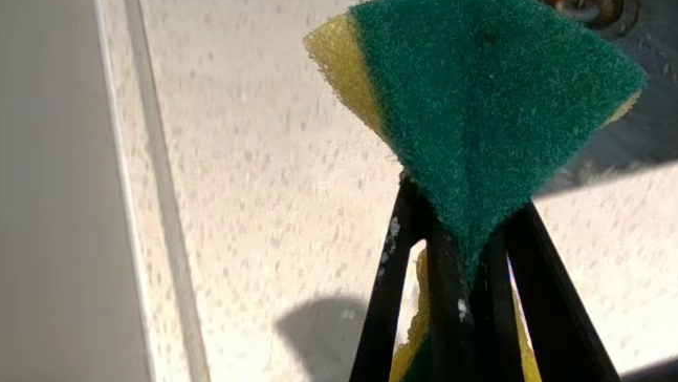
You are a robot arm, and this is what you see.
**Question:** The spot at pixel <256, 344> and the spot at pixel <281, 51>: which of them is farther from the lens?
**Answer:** spot at pixel <281, 51>

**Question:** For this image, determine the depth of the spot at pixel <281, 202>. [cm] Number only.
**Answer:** 27.5

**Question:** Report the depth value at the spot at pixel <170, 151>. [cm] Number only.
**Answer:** 28.1

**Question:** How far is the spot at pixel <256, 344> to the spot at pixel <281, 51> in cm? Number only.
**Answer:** 12.9

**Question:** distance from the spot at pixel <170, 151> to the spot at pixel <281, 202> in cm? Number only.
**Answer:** 4.9

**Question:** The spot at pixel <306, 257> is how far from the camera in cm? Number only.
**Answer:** 26.7

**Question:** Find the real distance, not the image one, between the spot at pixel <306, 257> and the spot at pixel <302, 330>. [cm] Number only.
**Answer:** 2.8

